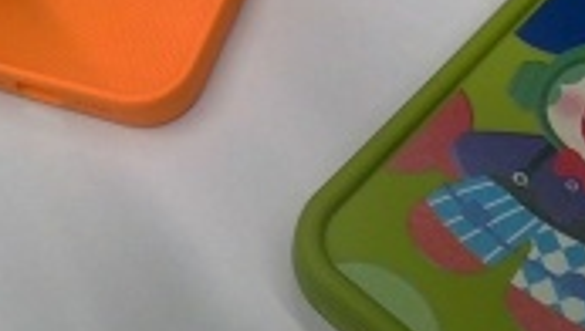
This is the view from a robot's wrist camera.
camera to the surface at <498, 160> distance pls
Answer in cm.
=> 16.2 centimetres.
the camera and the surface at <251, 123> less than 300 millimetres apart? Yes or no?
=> Yes.
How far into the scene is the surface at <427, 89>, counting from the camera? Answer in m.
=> 0.171 metres.
